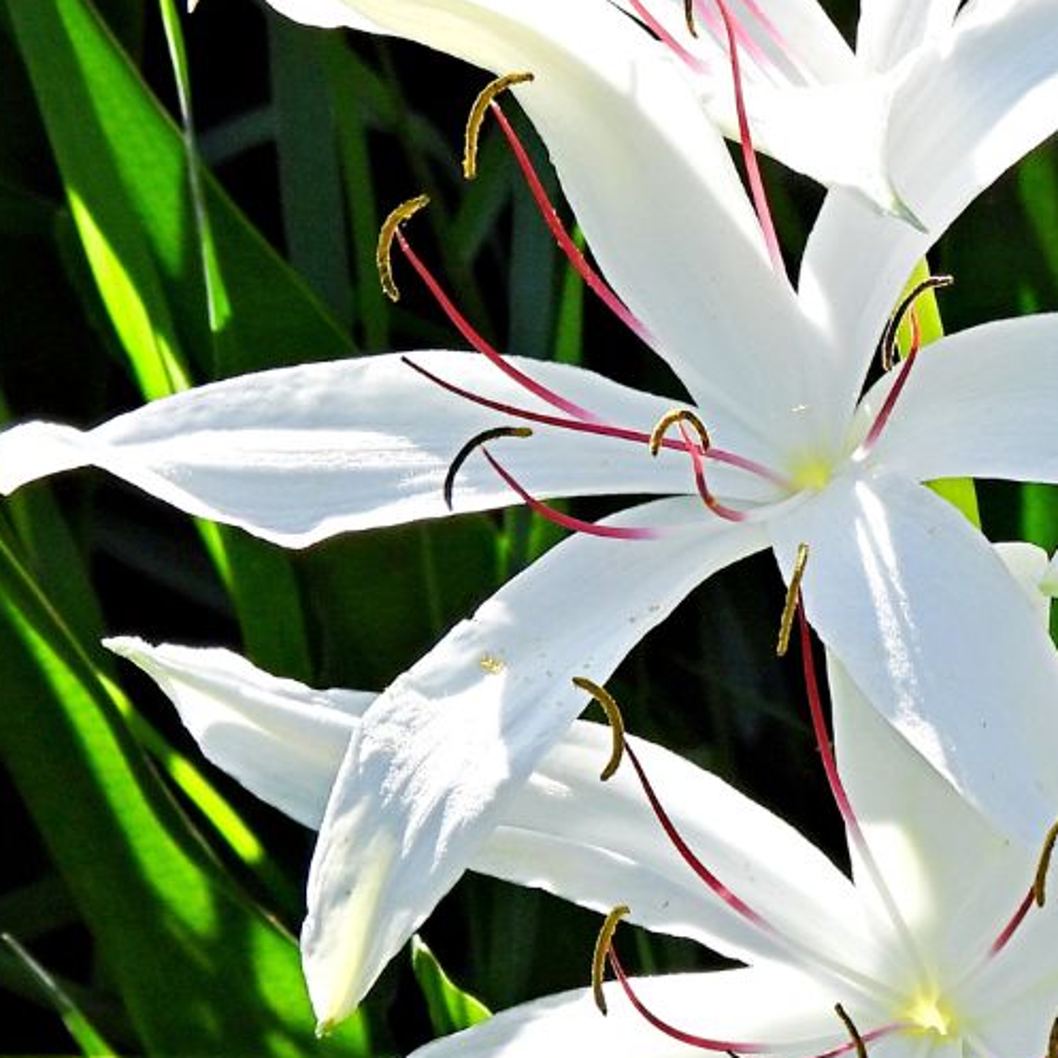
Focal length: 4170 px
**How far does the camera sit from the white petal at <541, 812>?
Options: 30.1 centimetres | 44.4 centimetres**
44.4 centimetres

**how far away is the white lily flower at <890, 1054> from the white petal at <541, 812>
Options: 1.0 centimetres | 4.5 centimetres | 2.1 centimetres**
4.5 centimetres

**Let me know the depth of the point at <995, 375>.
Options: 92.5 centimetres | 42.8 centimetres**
42.8 centimetres

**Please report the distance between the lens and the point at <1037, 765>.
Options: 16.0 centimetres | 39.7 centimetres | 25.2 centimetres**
39.7 centimetres

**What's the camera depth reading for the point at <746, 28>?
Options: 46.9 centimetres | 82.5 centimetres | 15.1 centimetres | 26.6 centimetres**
46.9 centimetres

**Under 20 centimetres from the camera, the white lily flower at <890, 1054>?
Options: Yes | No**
No

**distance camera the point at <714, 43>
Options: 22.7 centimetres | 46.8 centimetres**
46.8 centimetres

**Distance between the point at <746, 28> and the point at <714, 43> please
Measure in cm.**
0.4 centimetres

